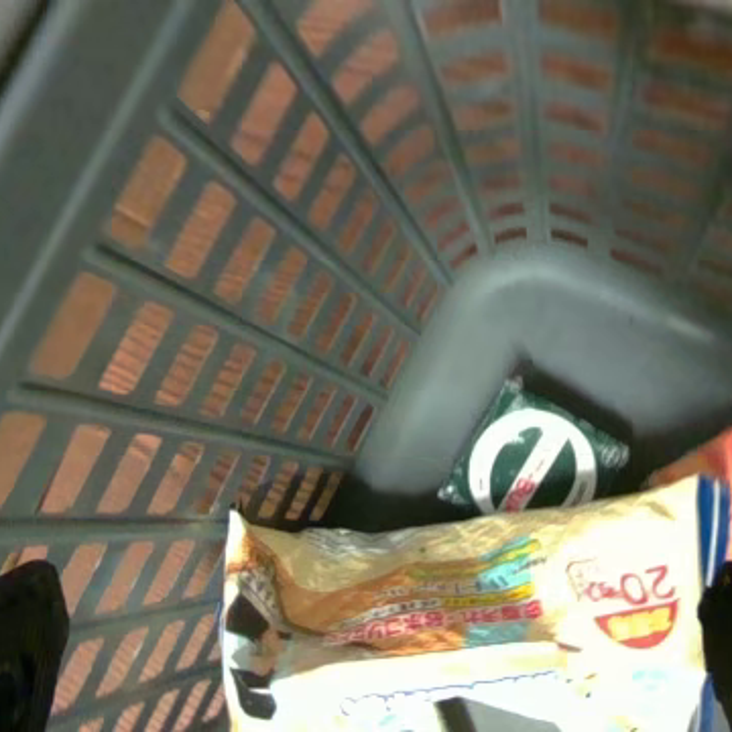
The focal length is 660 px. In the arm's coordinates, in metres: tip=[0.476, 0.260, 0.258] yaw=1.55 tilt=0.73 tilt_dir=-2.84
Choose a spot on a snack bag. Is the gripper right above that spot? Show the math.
Snack bag: at (519, 611)
Going straight down, the gripper lands at: (494, 550)
Error right in the picture ≈ 0.010 m
Error up in the picture ≈ -0.021 m
Picture right, in the arm's axes = (cos(yaw), sin(yaw)) = (cos(1.55), sin(1.55)) = (0.021, 1.000)
Picture up, in the arm's axes = (-sin(yaw), cos(yaw)) = (-1.000, 0.021)
Move = error right × picture right + error up × picture up = 0.010 × (0.021, 1.000) + (-0.021) × (-1.000, 0.021) = (0.021, 0.010) m
Goal = tip + move = (0.476, 0.260) + (0.021, 0.010) = (0.497, 0.270) m
Length of the move = √(0.021² + 0.010²) = 0.023 m
Lined up (within 0.02 m)? 0.023 ≥ 0.02, so no
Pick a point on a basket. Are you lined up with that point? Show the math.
Basket: at (312, 210)
Going straight down, the gripper lands at: (494, 550)
Error right in the picture ≈ -0.046 m
Error up in the picture ≈ 0.110 m
Picture right, in the arm's axes = (cos(yaw), sin(yaw)) = (cos(1.55), sin(1.55)) = (0.021, 1.000)
Picture up, in the arm's axes = (-sin(yaw), cos(yaw)) = (-1.000, 0.021)
Move = error right × picture right + error up × picture up = -0.046 × (0.021, 1.000) + 0.110 × (-1.000, 0.021) = (-0.111, -0.044) m
Goal = tip + move = (0.476, 0.260) + (-0.111, -0.044) = (0.365, 0.216) m
Length of the move = √((-0.111)² + (-0.044)²) = 0.119 m
Lined up (within 0.02 m)? 0.119 ≥ 0.02, so no
